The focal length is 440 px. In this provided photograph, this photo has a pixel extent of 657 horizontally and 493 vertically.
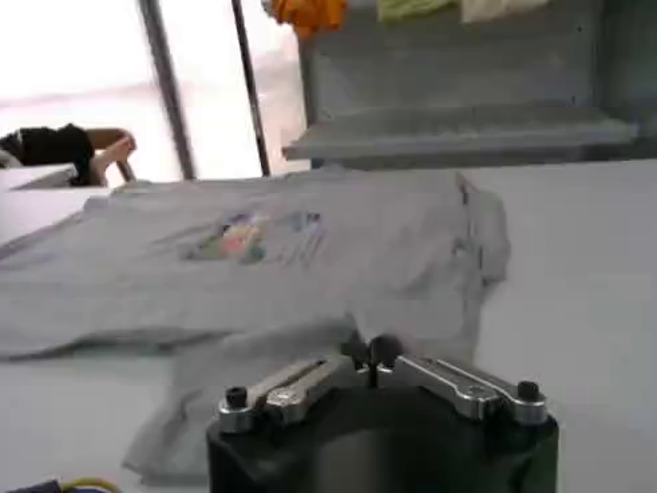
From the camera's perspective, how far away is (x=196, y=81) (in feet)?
6.119

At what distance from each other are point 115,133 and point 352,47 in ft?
3.486

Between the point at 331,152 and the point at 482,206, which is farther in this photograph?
the point at 331,152

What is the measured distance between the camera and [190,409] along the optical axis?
0.815 feet

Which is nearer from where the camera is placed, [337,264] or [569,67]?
[337,264]

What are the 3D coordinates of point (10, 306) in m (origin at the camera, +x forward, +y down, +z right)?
(0.413, 0.054, -0.286)

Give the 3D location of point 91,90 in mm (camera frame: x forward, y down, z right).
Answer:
(2029, -687, -1044)

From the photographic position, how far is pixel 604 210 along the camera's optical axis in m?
0.441

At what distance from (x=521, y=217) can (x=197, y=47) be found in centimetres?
171.0

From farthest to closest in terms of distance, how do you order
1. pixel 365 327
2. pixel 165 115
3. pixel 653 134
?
pixel 165 115 > pixel 653 134 > pixel 365 327

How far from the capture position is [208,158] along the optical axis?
199.2 cm

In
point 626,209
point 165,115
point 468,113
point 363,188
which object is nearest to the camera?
point 626,209

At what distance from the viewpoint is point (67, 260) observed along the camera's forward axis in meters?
0.499

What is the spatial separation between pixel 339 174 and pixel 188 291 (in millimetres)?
339

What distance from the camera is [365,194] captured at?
577 mm

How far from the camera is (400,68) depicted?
1422 mm

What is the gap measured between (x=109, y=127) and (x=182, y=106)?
1.046 feet

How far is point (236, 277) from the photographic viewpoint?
40.7 centimetres

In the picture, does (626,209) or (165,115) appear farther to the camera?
(165,115)

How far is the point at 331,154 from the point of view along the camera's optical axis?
1205mm

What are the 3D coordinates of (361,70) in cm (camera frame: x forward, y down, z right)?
(145.7, -57.5, 11.1)

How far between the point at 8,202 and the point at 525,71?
1.352 meters

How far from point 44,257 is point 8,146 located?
1629 millimetres
